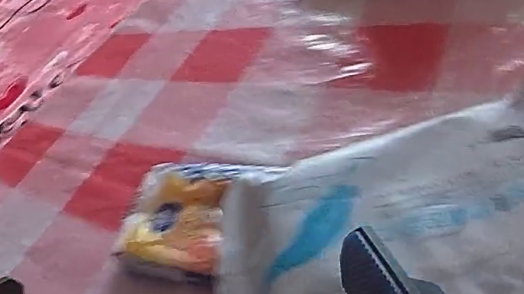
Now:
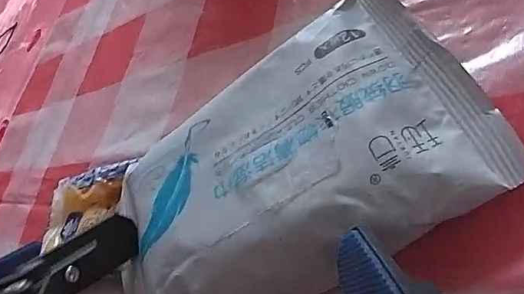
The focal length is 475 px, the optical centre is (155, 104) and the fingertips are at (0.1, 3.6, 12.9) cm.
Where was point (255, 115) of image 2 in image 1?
[427, 172]
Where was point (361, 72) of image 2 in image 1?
out of view
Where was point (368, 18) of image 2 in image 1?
out of view
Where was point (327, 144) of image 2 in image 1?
[499, 225]
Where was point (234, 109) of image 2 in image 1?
[403, 158]
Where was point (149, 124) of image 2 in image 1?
[270, 137]
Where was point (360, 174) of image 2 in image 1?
out of view
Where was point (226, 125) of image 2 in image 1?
[394, 170]
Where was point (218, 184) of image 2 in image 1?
[383, 227]
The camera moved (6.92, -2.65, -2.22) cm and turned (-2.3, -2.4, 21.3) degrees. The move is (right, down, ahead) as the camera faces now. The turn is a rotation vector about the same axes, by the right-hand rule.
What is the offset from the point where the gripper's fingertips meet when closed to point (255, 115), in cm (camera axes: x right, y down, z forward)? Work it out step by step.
Match in image 1: (427, 172)
Lens distortion: too large to triangulate
Depth by eye ≈ 15.7 cm
Right of the camera = (x − centre x) × depth ÷ focal length = (255 − 155) × 15.7 ÷ 475 = 3.3 cm
Down from the camera = (y − centre y) × depth ÷ focal length = (115 − 104) × 15.7 ÷ 475 = 0.4 cm
From the fingertips = (right, down, depth) − fingertips = (3.3, 0.4, 15.7) − (0.1, 3.6, 12.9) = (3.2, -3.2, 2.8) cm
Would closing now pinch that exact spot? no
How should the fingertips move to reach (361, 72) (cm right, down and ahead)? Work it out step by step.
Match in image 1: out of view, so can't triangulate
Depth by eye ≈ 13.7 cm
Right of the camera ≈ 6.4 cm
Down from the camera ≈ -1.0 cm
From the fingertips = (right, down, depth) − fingertips = (6.4, -1.0, 13.7) − (0.1, 3.6, 12.9) = (6.3, -4.6, 0.8) cm
Would closing now pinch that exact spot? no
